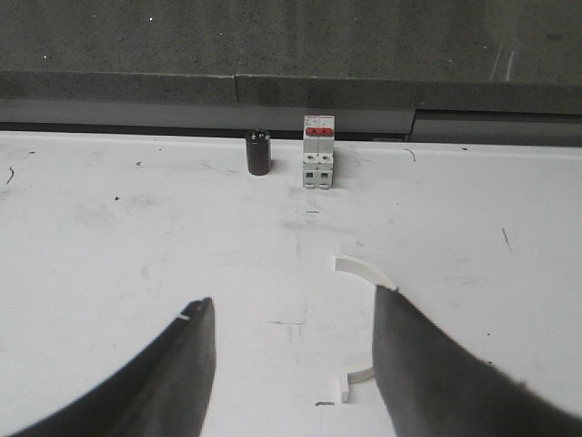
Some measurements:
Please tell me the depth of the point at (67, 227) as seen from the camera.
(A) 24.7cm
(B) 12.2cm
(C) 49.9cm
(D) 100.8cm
(C) 49.9cm
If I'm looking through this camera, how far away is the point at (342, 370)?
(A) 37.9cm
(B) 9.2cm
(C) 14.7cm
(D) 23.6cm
(A) 37.9cm
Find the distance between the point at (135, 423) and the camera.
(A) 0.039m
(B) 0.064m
(B) 0.064m
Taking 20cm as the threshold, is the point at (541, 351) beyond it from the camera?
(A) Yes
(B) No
(A) Yes
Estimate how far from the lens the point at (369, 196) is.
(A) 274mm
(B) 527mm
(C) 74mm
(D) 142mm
(B) 527mm
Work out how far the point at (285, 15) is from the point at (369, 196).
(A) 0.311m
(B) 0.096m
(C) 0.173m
(A) 0.311m
